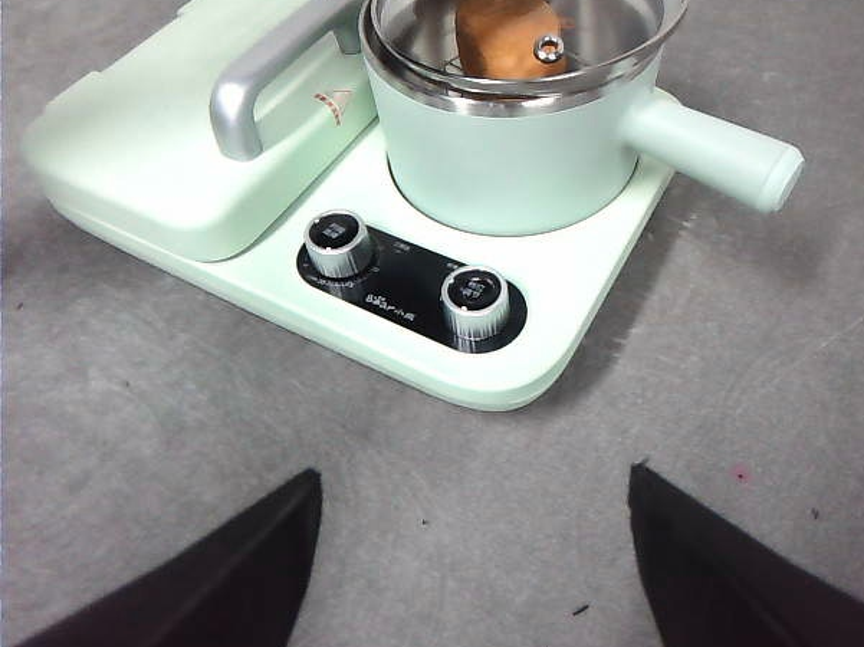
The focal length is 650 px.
Input: How much farther forward along the gripper's axis is the potato near x=505, y=30 than the fingertips?
A: 0.26 metres B: 0.40 metres C: 0.17 metres
Output: A: 0.26 metres
Input: Where do I need to move, side to side and up and down, to be pointing at the small steamer near x=502, y=150?
A: right: 0.01 metres, down: 0.04 metres B: right: 0.01 metres, up: 0.04 metres
Output: B: right: 0.01 metres, up: 0.04 metres
Input: Quick one: depth of the small steamer near x=502, y=150?
A: 0.31 metres B: 0.21 metres C: 0.46 metres D: 0.69 metres
Output: A: 0.31 metres
Input: You're trying to reach the potato near x=505, y=30. Move left or right?
A: right B: left
Output: A: right
